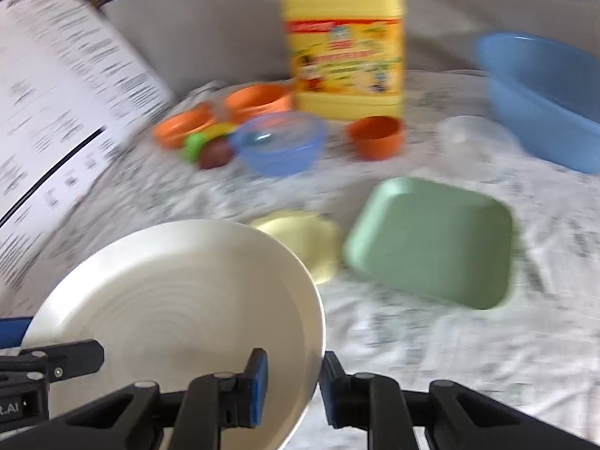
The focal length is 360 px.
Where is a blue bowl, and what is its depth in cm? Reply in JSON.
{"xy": [298, 130], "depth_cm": 42.3}
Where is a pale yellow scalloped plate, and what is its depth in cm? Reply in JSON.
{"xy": [311, 236], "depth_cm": 32.5}
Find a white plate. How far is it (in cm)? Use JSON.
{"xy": [179, 302], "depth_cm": 19.0}
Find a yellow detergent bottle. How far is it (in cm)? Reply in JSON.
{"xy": [344, 31], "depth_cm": 36.6}
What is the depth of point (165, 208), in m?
0.397
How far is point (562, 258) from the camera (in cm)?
26.9
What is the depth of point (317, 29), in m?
0.375
